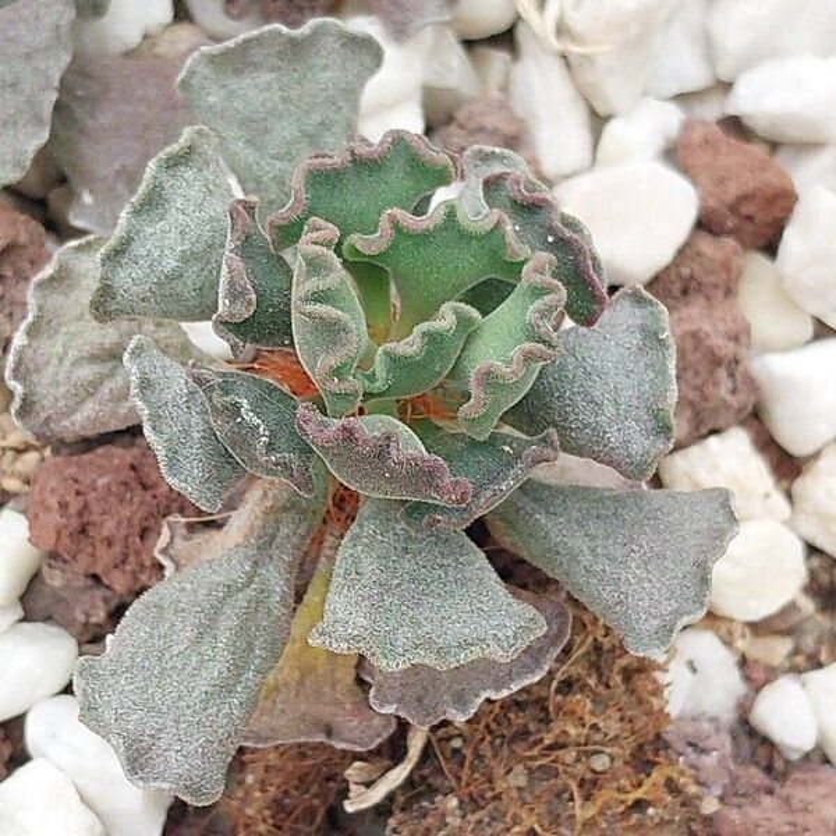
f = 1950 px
[request] What's the white pebble located at (x=549, y=107)'s width, in mm? Answer in JSON.
[reply] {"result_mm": 7}
[request] Range to the white pebble located at (x=549, y=107), in mm? Answer in JSON.
[reply] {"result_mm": 229}
[request] If you measured the red lava rock located at (x=707, y=336) with a tape, what would you get along its longest side, in mm? Answer in JSON.
[reply] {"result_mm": 22}
[request] I'm curious how long the white pebble located at (x=549, y=107) is. I need it in mm. Answer in JSON.
[reply] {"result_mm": 19}
